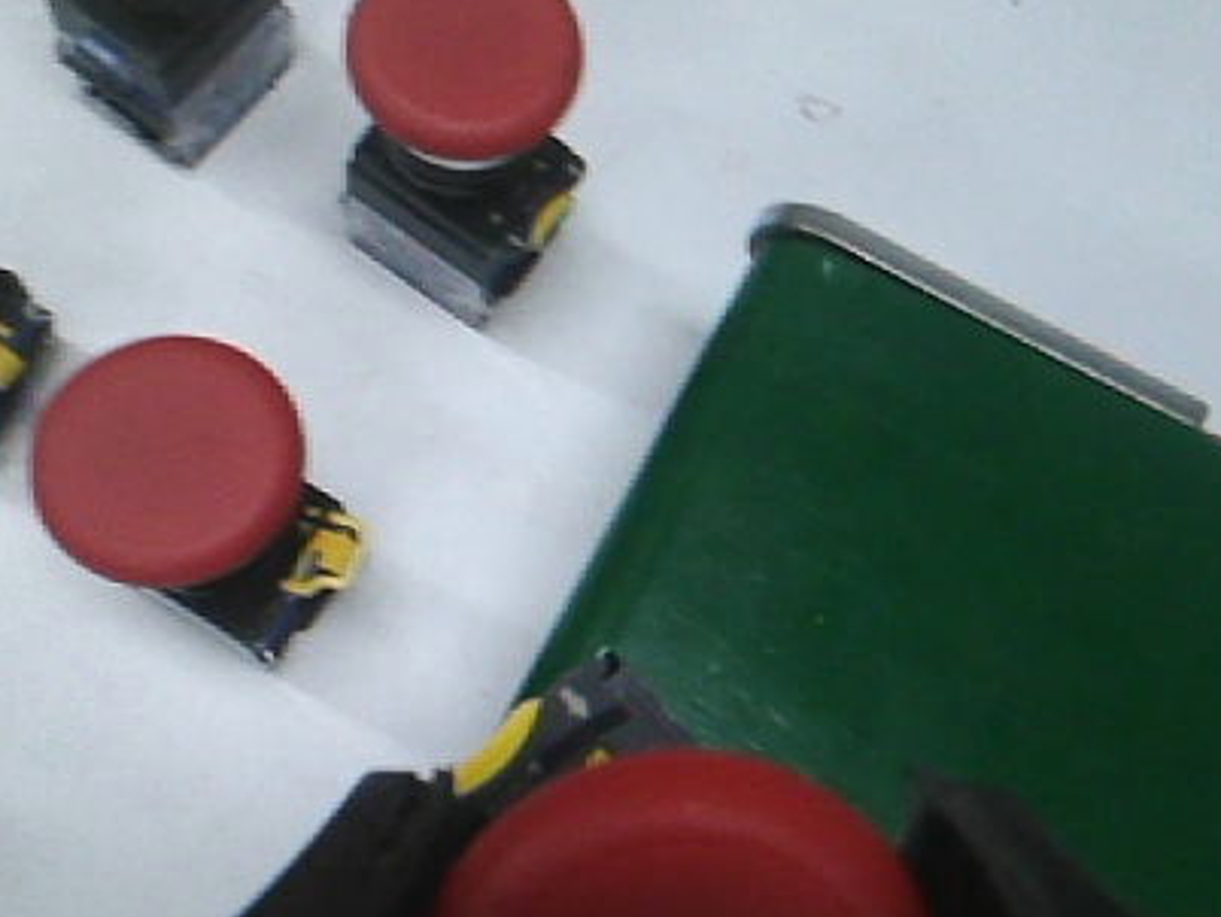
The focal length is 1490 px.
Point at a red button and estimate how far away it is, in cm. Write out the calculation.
Position in the image: (168, 460)
Edge pixels: (34, 463), (302, 463)
Size in pixels = 302 - 34 = 268 px
Real size ~ 3.7 cm
Depth = focal length * real size / size in pixels = 1490 * 3.7 / 268 = 20.6 cm
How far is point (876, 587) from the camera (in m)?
0.23
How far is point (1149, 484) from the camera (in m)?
0.24
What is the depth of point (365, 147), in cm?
26.7
